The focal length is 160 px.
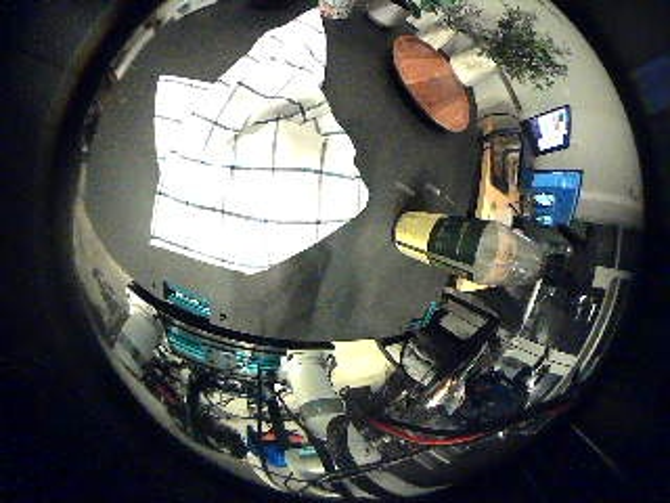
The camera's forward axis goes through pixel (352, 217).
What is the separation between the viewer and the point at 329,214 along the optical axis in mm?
182

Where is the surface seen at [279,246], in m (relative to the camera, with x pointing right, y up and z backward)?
(-0.089, -0.037, -0.165)

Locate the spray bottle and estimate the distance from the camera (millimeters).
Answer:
(472,246), 150 millimeters

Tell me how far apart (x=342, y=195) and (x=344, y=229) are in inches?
2.86

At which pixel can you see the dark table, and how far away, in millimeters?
[367, 231], 260 millimeters

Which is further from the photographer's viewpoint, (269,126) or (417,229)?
(417,229)

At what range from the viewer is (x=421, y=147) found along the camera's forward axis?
301 mm

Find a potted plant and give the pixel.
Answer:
(516, 38)

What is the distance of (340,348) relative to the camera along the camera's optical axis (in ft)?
3.91

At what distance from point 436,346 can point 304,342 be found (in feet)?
3.91

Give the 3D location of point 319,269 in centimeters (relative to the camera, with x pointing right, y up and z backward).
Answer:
(-5.9, -8.5, -23.0)

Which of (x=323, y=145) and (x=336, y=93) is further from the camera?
(x=336, y=93)

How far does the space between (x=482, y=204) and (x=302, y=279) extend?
0.63 metres

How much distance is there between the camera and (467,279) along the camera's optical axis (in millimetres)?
163

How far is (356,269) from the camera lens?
257mm

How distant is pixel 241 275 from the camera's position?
0.593 feet

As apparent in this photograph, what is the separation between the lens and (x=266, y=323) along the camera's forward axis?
0.20 meters

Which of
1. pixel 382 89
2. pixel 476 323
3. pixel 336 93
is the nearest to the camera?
pixel 336 93

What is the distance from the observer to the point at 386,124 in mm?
262

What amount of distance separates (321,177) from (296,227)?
0.06 meters
